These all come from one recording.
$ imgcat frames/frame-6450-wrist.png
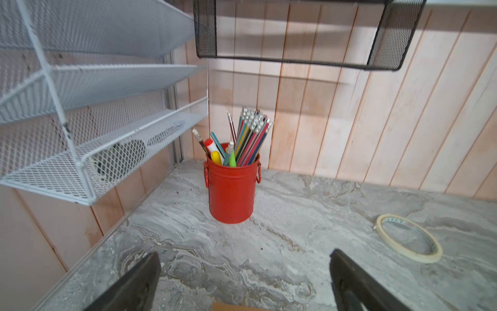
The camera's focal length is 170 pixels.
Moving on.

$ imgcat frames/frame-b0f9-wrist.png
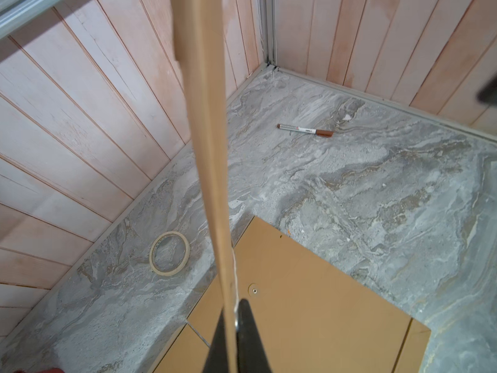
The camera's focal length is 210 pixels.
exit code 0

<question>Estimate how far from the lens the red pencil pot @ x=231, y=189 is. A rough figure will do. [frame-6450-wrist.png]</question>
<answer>287 mm</answer>
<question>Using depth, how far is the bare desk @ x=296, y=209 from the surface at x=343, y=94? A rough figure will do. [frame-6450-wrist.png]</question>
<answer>280 mm</answer>
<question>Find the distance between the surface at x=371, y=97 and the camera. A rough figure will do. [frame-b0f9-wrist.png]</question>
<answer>629 mm</answer>
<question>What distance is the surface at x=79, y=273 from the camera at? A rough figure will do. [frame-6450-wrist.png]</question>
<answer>234 mm</answer>
